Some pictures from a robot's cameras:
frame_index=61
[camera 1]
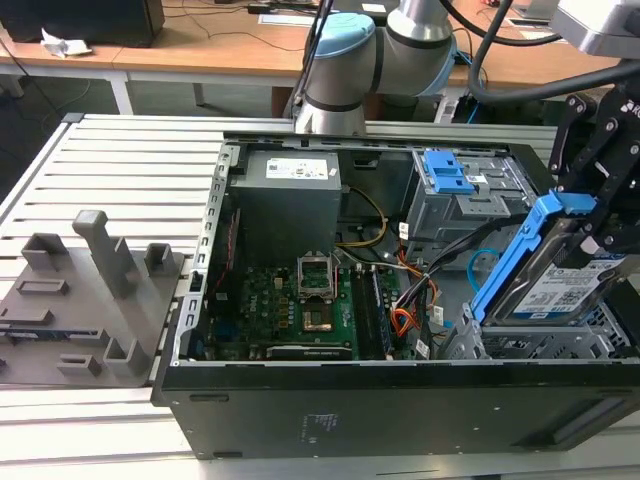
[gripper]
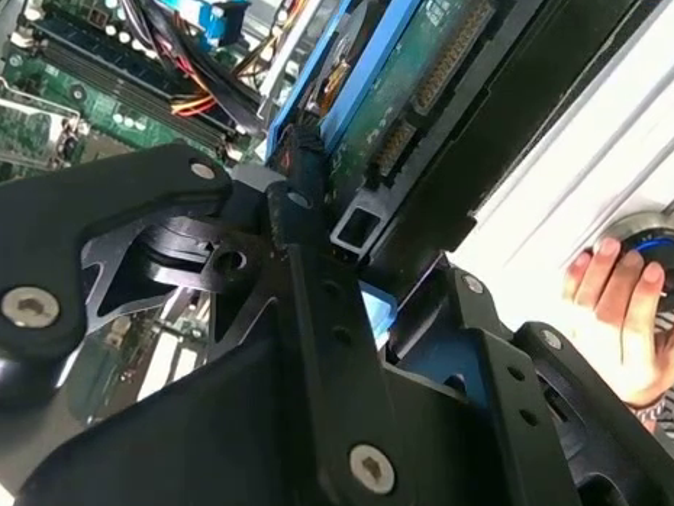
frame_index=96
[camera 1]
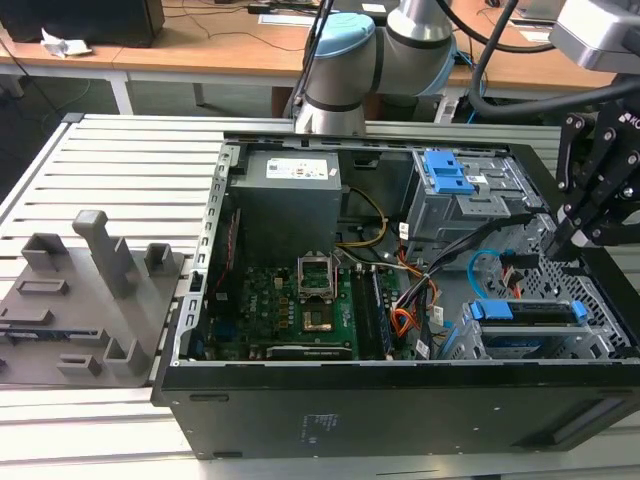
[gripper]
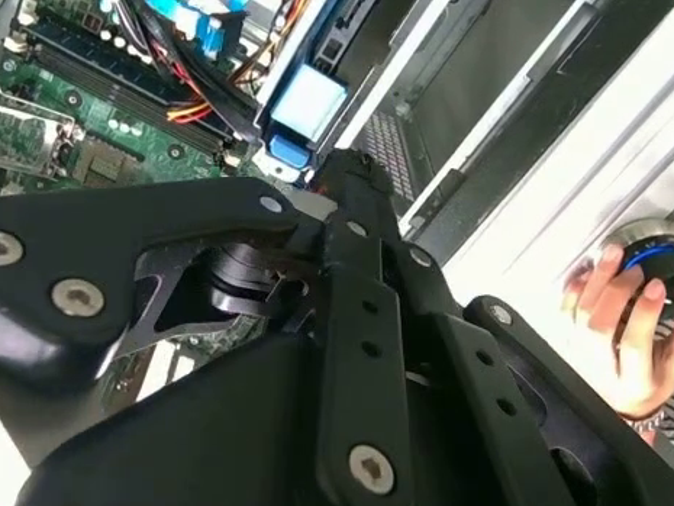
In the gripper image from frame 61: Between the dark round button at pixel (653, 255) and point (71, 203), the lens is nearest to point (71, 203).
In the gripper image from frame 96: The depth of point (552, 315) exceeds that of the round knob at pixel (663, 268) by 8.1cm.
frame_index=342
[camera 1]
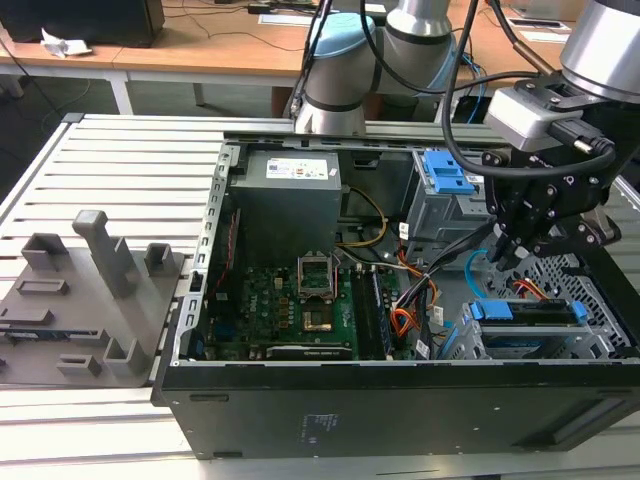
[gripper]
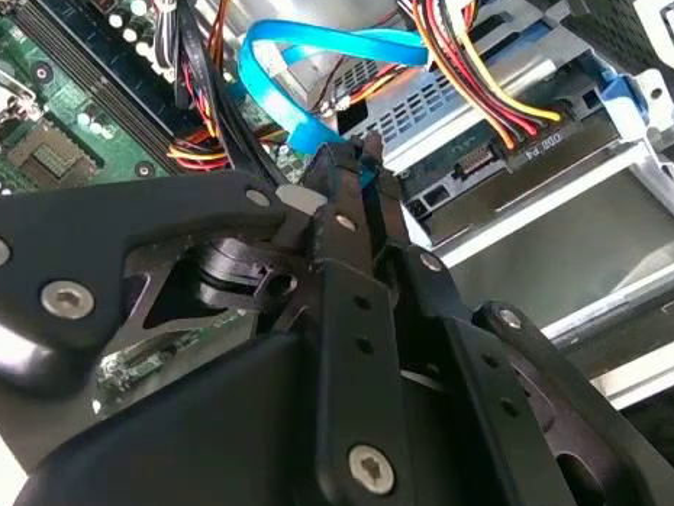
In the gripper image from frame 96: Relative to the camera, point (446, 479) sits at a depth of 7.7cm.
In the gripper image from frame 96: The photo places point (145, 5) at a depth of 28.7cm.
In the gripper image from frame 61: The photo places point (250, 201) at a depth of 11.9cm.
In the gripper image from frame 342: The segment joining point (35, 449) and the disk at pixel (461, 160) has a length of 15.5cm.
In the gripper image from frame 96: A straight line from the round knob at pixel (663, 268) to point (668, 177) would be 6.8cm long.
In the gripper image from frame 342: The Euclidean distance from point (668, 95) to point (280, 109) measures 11.2cm.
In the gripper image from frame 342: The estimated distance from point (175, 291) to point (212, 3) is 23.2cm.
